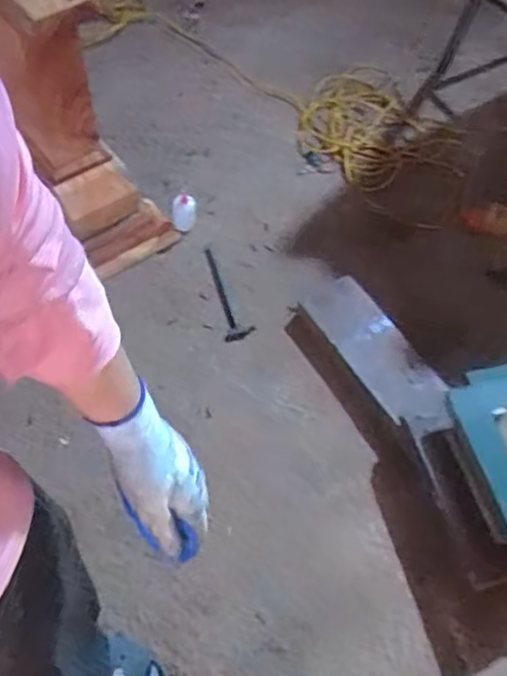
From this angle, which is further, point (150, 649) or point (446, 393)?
point (446, 393)

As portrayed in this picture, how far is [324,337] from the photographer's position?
4.820 ft

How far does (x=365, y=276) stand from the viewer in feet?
5.532

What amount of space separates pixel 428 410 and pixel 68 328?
39.93 inches

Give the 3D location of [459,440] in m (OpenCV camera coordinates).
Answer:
(0.377, 0.187, 1.270)

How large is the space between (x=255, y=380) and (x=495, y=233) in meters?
0.693

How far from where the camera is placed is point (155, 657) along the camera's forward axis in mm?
1151

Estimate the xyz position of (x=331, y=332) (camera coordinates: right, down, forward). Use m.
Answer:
(0.167, -0.012, 1.461)

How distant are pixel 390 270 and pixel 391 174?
0.251 metres

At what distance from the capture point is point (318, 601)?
1.252 meters

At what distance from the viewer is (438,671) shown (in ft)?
3.922

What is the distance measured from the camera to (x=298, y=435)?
4.575ft

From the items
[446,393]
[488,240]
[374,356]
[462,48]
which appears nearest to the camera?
[446,393]

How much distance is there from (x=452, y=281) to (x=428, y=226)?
15.8 centimetres

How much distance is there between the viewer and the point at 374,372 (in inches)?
55.16

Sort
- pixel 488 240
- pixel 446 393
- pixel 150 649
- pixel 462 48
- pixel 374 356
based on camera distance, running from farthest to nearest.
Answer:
pixel 462 48
pixel 488 240
pixel 374 356
pixel 446 393
pixel 150 649

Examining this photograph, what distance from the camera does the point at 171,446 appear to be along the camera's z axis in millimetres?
540

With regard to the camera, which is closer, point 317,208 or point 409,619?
point 409,619

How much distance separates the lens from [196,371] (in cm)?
145.5

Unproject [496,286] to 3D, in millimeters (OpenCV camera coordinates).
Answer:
(568, -120, 1611)

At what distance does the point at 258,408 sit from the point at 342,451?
19.1 centimetres

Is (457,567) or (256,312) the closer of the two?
(457,567)

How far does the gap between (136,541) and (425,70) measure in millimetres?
1703
